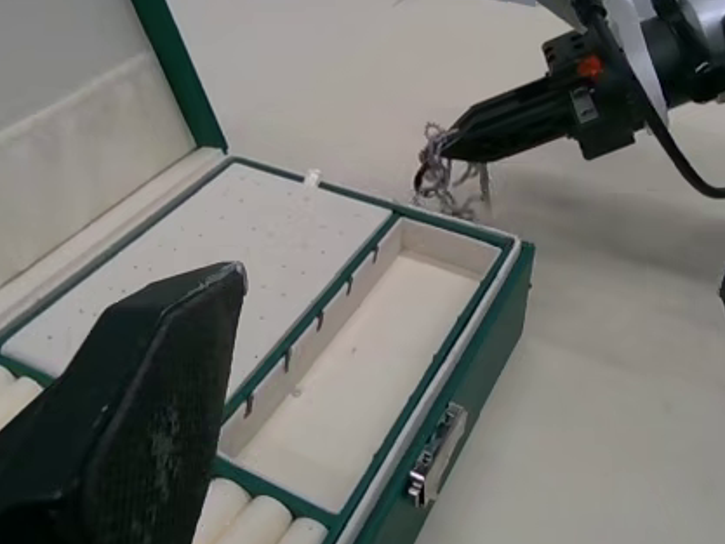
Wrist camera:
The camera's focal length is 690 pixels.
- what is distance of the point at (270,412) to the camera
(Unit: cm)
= 24.9
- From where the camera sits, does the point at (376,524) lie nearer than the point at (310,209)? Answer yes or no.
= yes
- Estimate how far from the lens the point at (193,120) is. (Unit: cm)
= 35.4
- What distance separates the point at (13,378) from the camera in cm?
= 25.6
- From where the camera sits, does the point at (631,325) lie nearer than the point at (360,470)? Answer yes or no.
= no
